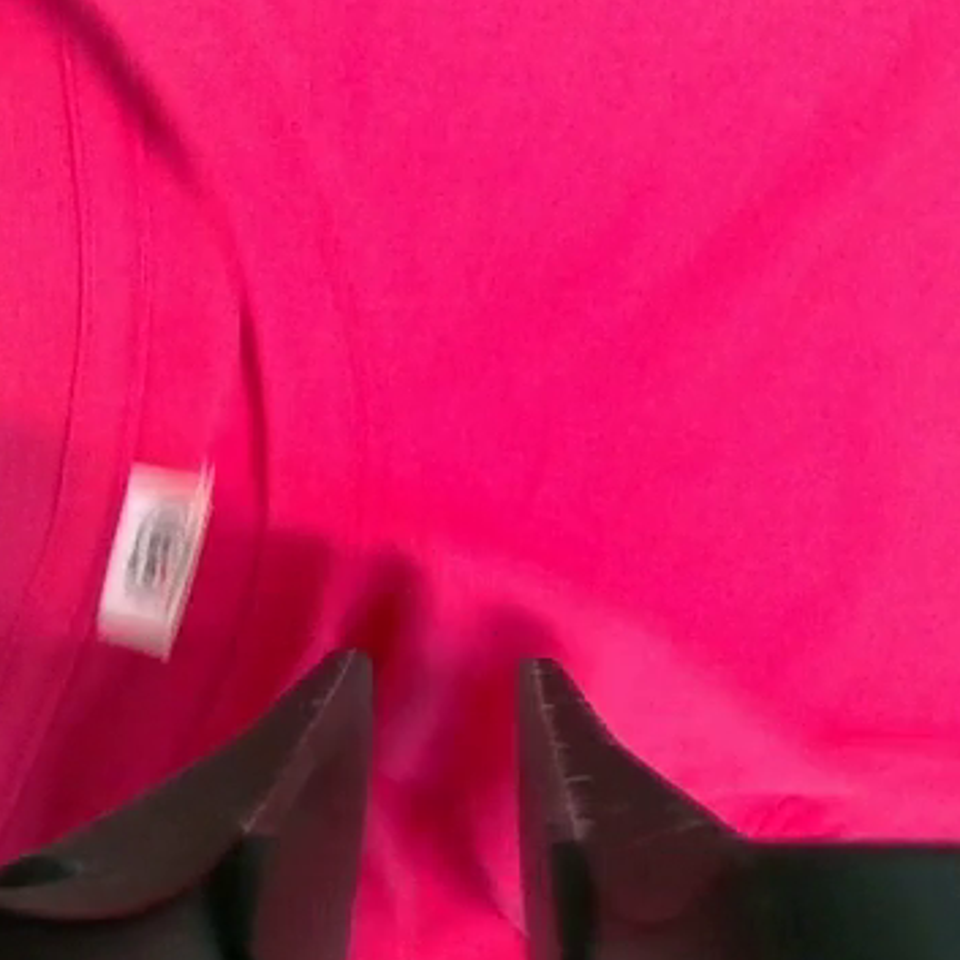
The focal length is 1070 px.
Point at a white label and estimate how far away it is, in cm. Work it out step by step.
Pixel: (153, 550)
Opposite edges: (128, 649), (176, 471)
Size in pixels = sqrt((176 - 128)^2 + (649 - 471)^2) = 184 px
Physical size: about 3.2 cm
Depth = focal length * physical size / size in pixels = 1070 * 3.2 / 184 = 18.6 cm
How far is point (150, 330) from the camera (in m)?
0.181
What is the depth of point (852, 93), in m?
0.235
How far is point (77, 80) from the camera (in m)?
0.168
